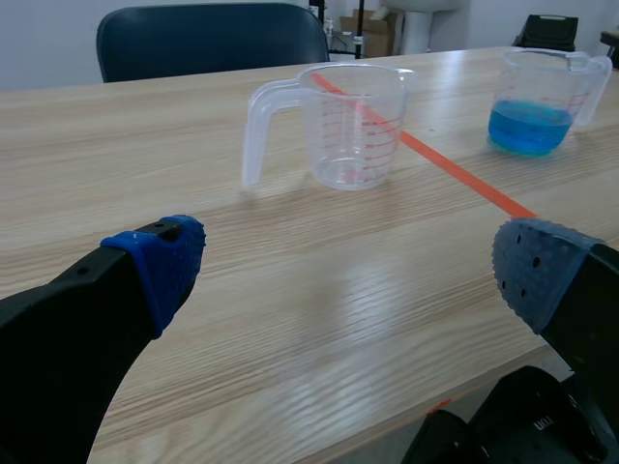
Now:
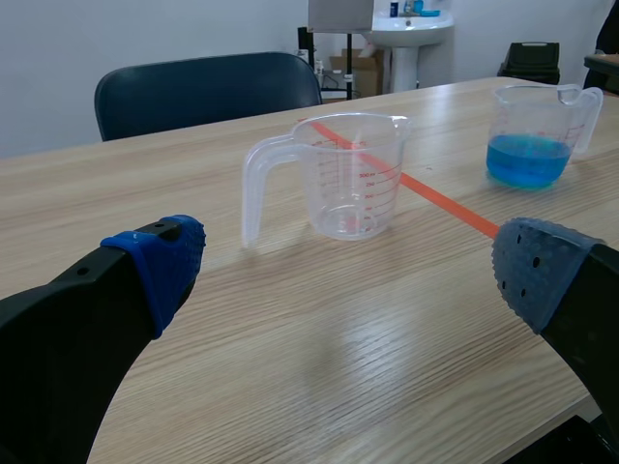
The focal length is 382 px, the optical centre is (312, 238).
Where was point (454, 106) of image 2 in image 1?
[462, 72]
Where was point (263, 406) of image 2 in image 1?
[255, 329]
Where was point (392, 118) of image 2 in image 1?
[398, 70]
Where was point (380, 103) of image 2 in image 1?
[388, 63]
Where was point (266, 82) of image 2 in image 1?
[274, 35]
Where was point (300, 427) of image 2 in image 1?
[288, 349]
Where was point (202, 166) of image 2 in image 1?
[205, 113]
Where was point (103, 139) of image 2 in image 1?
[105, 81]
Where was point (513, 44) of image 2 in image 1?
[530, 16]
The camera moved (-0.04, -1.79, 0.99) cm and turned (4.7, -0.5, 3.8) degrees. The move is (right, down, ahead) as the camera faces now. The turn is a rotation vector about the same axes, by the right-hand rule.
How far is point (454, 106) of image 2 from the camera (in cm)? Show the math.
Same point in image 1: (462, 72)
Lens distortion: small
Corrected for the turn = (462, 72) rotated by (-4.7, 0.5, -3.8) degrees = (451, 98)
Disparity in y = 98 − 106 = -8 px, too small to triangulate
Estimated depth ≈ 66.5 cm
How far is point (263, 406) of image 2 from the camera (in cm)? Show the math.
Same point in image 1: (255, 329)
Lens distortion: small
Corrected for the turn = (255, 329) rotated by (-4.7, 0.5, -3.8) degrees = (264, 366)
Disparity in y = 366 − 406 = -40 px
Pixels from centre = 366 − 238 = 128 px
Depth = (focal length × move down − pixels from centre × move ahead) / disparity = (382 × (-1.79) − 128 × 0.99) / (-40) = (-683.78 − 126.72) / (-40) = -810.5 / (-40) = 20.3 cm
